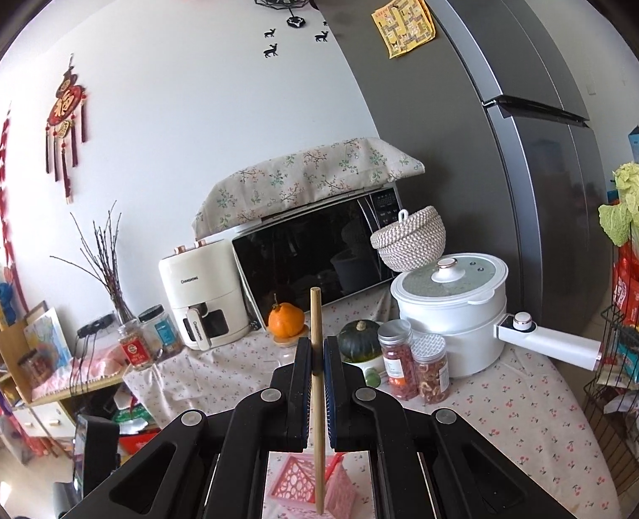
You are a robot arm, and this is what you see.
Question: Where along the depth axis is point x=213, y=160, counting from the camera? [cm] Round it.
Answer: 85 centimeters.

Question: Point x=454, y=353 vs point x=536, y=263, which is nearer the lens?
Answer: Point x=454, y=353.

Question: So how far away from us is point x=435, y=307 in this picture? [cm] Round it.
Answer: 37 centimeters.

